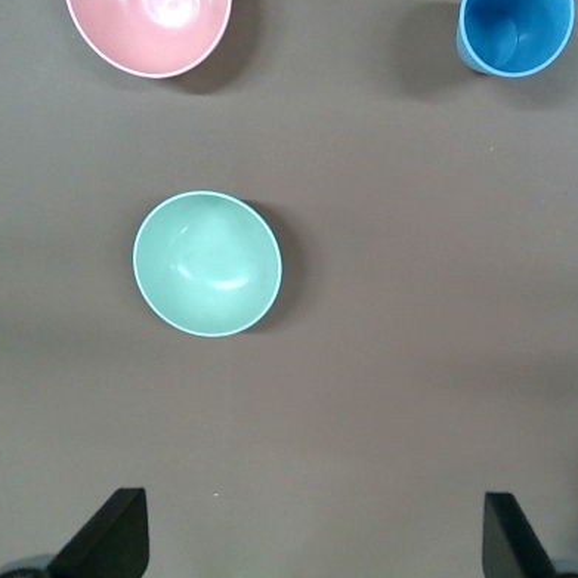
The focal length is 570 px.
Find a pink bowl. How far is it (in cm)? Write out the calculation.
Position in the image: (150, 2)
Edges: (68, 8), (229, 8)
Apparent size = 229 - 68 = 161 px
True size ≈ 13.1 cm
Distance = focal length · true size / apparent size = 570 · 13.1 / 161 = 46.4 cm
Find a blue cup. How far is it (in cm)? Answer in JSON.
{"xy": [518, 9], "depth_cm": 48.5}
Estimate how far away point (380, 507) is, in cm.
65.4
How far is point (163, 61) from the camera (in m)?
0.498
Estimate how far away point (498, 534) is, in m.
0.130
